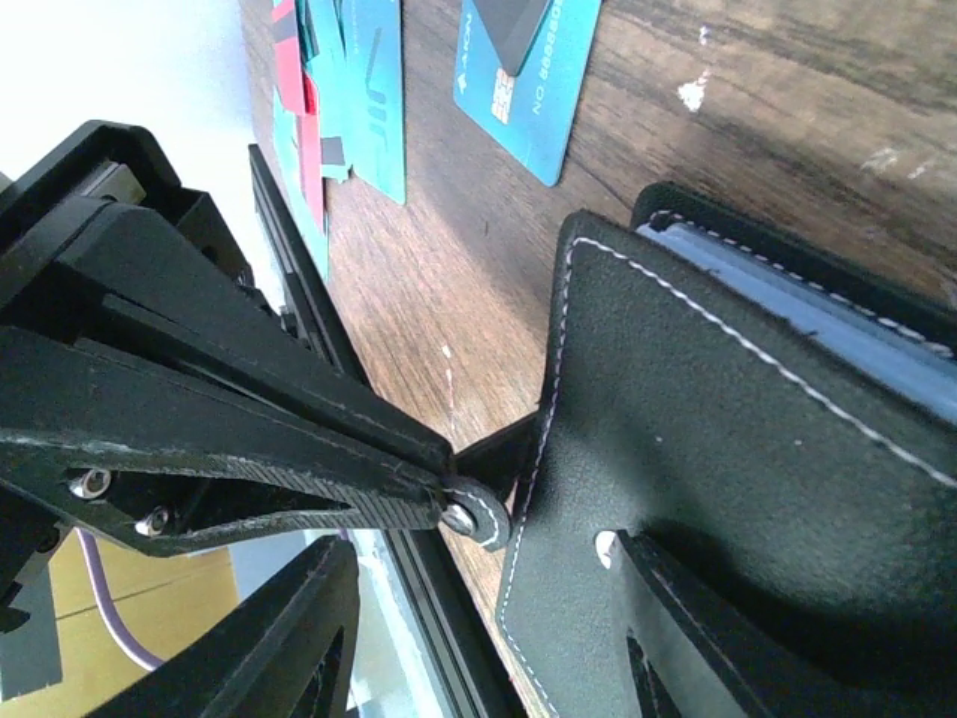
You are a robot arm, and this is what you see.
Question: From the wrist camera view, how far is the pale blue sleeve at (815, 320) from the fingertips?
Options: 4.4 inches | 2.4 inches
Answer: 2.4 inches

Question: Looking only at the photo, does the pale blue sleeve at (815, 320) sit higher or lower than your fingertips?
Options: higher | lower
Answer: higher

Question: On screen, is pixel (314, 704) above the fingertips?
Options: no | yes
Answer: no

